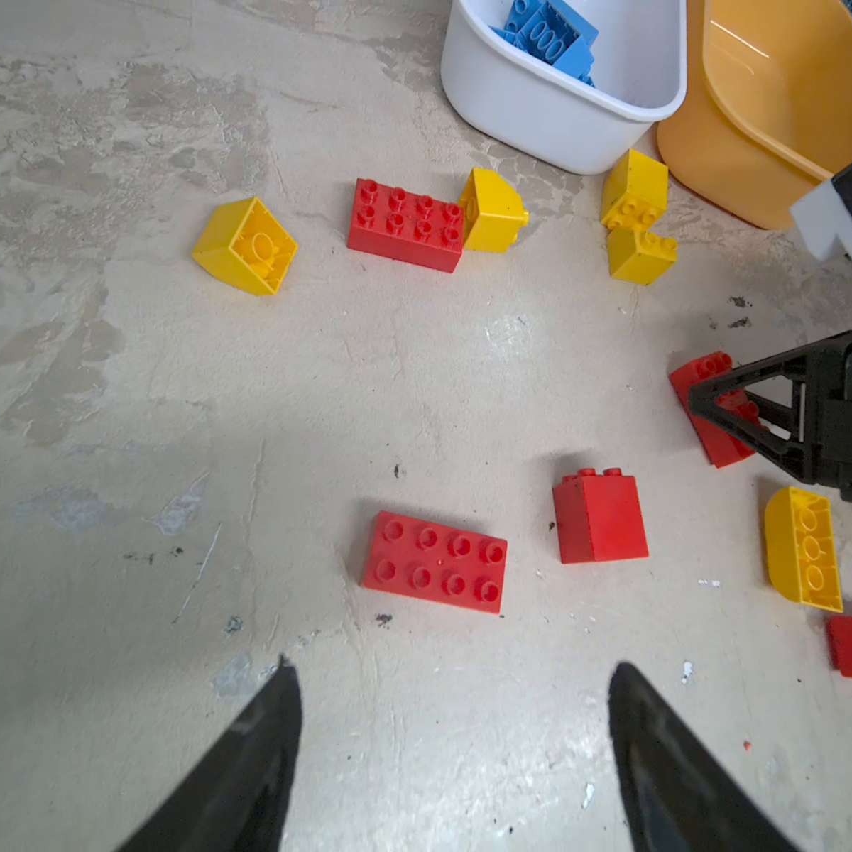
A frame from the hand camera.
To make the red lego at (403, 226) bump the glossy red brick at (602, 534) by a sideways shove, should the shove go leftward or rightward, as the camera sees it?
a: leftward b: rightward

b

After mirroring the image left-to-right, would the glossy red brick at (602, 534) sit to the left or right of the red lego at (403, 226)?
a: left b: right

a

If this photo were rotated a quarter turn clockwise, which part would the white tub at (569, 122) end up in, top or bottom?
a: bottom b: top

a

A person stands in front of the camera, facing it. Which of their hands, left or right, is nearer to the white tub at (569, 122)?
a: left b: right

a

